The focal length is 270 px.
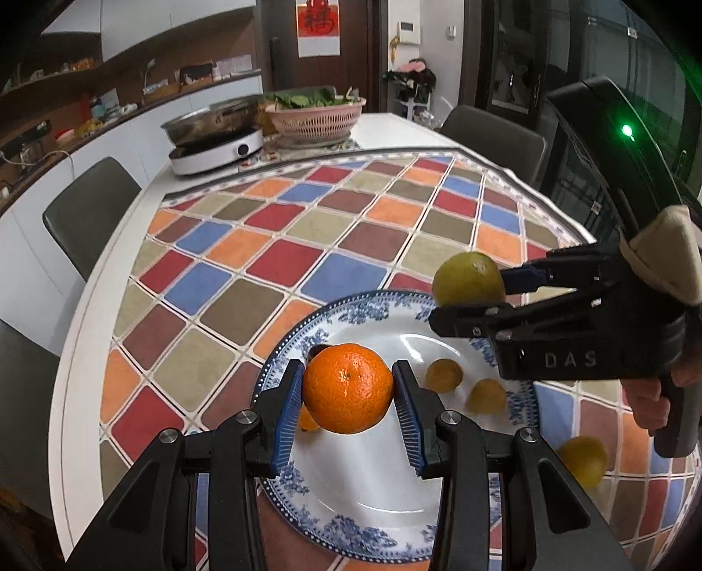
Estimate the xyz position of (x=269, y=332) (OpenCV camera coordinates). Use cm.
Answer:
(-7.0, 3.0, 23.3)

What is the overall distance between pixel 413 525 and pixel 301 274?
9.77 inches

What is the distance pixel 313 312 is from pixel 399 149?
512mm

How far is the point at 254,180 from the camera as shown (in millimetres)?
454

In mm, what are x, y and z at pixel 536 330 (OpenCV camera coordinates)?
(70, 12, 82)

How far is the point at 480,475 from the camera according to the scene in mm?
50

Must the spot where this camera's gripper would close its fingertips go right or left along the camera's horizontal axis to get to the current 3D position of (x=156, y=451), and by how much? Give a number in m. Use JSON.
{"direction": "left", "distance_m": 0.055}

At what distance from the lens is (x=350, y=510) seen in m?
0.132

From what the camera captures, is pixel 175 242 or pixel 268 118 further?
pixel 268 118

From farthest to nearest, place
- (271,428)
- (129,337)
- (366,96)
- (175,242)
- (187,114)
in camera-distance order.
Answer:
(366,96), (187,114), (175,242), (129,337), (271,428)

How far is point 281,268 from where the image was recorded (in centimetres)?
28.7

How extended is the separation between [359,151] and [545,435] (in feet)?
1.965

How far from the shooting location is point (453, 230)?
1.084 ft

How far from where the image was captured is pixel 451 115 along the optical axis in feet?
2.198

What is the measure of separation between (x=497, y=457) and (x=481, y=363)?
15.3 centimetres

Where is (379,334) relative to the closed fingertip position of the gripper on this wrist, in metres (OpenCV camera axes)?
(0.027, -0.005, 0.092)

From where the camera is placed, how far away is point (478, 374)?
0.195 m

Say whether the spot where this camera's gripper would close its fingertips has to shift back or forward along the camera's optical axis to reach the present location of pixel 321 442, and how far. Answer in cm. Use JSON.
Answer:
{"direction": "forward", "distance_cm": 3.6}

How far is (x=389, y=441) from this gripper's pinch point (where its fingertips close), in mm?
79

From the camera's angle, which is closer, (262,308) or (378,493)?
(378,493)

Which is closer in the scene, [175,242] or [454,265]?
[454,265]

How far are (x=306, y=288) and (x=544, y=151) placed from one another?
0.657 m

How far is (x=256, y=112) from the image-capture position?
50.4 cm

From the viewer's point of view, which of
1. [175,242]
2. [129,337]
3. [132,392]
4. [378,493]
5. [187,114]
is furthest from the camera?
[187,114]

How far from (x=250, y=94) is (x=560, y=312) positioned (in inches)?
71.91

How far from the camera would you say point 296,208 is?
371 mm

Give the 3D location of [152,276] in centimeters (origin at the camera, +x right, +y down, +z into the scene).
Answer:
(-26.0, -2.9, 28.8)
